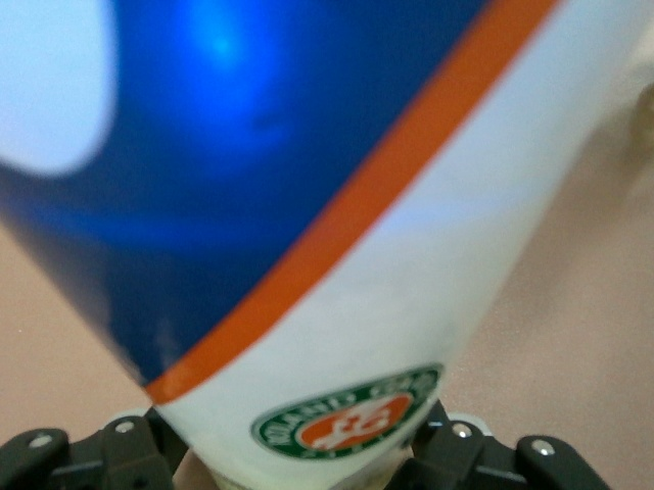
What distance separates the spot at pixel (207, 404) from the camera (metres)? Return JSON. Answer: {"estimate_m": 0.068}
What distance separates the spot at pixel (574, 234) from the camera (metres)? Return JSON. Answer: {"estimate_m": 0.240}
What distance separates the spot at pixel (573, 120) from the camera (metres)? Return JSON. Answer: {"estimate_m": 0.179}
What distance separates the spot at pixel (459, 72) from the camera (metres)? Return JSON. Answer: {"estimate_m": 0.052}
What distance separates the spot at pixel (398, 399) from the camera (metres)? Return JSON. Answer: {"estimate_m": 0.072}
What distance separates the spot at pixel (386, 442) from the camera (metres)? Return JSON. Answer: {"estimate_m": 0.077}
